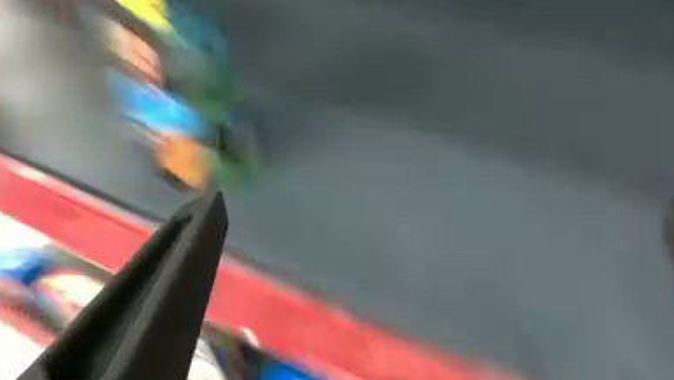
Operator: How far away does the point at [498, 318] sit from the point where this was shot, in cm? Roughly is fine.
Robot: 26 centimeters.
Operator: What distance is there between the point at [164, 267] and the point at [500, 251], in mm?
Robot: 221 millimeters.
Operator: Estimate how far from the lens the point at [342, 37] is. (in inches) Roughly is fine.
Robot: 18 inches.
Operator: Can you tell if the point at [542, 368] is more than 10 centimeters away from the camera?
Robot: Yep.
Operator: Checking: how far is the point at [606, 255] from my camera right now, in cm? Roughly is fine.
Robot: 27 centimeters.
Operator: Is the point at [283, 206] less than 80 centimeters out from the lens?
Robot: Yep.
